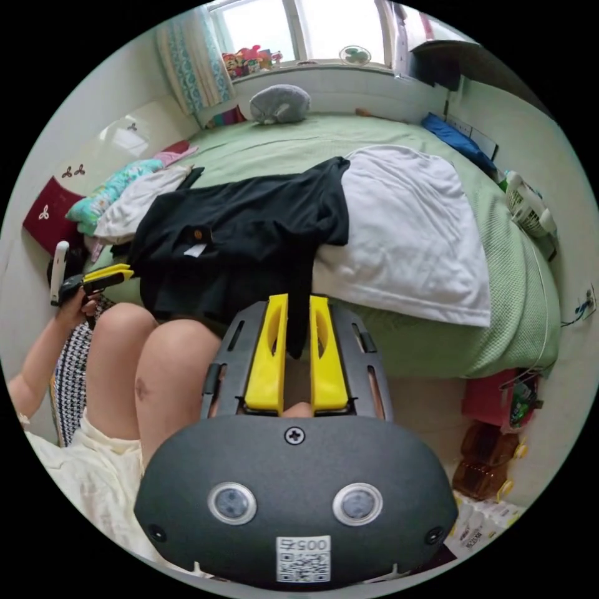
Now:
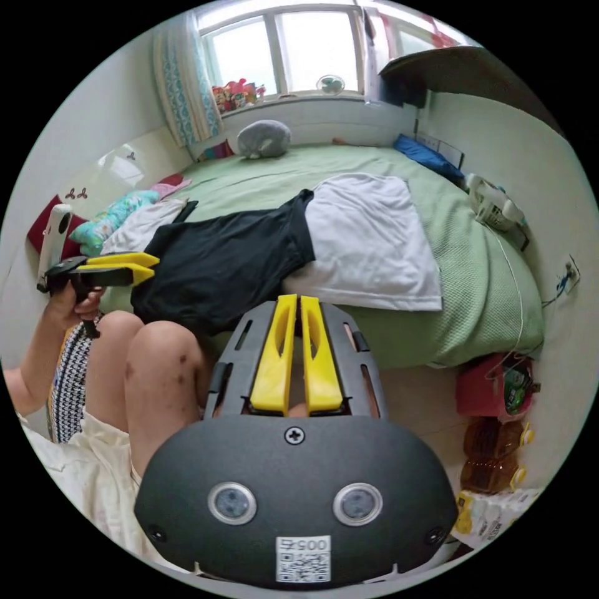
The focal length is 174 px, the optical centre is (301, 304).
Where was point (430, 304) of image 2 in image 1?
[481, 319]
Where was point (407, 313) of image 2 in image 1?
[454, 326]
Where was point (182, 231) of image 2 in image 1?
[184, 199]
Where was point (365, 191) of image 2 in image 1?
[412, 168]
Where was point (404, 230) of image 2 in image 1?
[457, 224]
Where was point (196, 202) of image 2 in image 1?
[202, 168]
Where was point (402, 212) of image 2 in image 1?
[454, 201]
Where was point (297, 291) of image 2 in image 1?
[333, 288]
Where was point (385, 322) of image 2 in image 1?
[429, 333]
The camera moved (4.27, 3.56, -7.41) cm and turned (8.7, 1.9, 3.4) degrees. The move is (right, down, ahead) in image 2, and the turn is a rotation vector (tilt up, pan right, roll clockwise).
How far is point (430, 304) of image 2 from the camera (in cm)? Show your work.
Match in image 1: (481, 319)
Lens distortion: too large to triangulate
Depth ≈ 26.1 cm
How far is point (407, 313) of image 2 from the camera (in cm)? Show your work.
Match in image 1: (454, 326)
Lens distortion: too large to triangulate
Depth ≈ 29.4 cm
